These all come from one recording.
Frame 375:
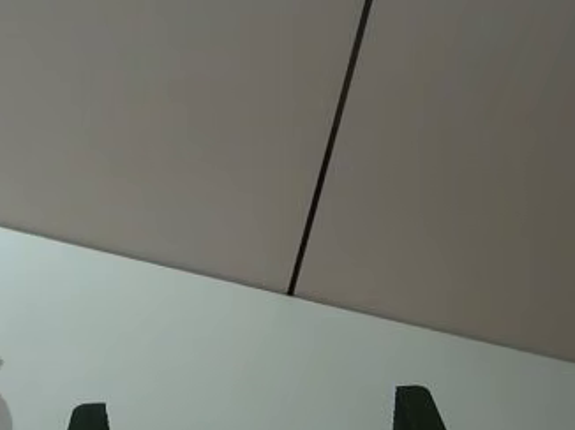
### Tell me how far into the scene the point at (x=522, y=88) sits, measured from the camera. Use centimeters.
Roughly 42.3 centimetres from the viewpoint.

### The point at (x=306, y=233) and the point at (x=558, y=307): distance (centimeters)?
18.5 centimetres

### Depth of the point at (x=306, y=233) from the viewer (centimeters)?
49.6 centimetres, roughly.

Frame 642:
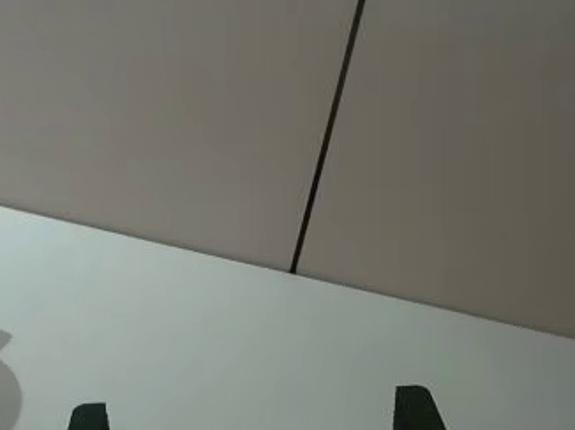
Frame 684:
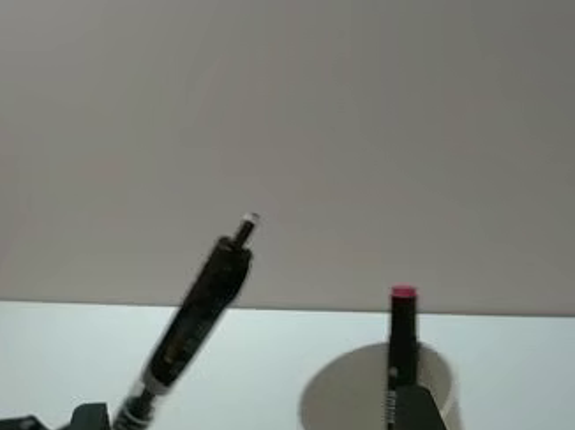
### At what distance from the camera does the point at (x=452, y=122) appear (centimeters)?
That's 50.0 centimetres.

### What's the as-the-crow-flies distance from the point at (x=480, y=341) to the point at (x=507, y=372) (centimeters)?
Roughly 4.4 centimetres.

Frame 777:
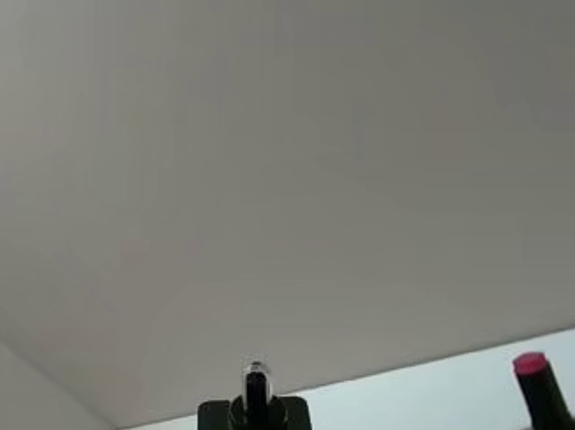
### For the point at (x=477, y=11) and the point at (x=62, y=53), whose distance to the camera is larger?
The point at (x=62, y=53) is the more distant one.

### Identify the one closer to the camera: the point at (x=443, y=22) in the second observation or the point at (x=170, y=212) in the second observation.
The point at (x=443, y=22) in the second observation is closer to the camera.

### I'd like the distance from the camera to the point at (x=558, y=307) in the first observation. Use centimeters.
It's about 50.3 centimetres away.

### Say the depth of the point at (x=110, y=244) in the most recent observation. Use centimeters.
Somewhere near 66.0 centimetres.

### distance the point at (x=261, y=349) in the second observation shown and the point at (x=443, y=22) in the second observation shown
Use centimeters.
It's about 23.3 centimetres.

